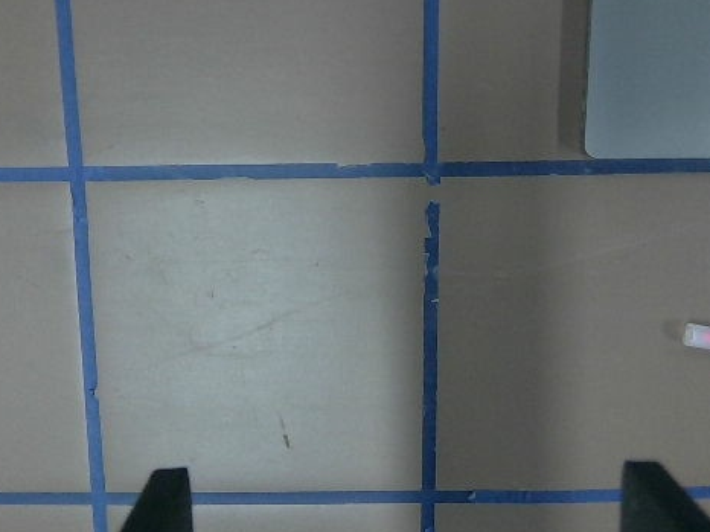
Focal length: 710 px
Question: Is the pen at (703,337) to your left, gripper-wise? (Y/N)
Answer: N

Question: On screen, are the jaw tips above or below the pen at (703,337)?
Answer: below

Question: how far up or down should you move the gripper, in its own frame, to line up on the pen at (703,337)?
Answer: 55 millimeters down

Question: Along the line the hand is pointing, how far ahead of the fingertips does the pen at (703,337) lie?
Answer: 323 millimeters

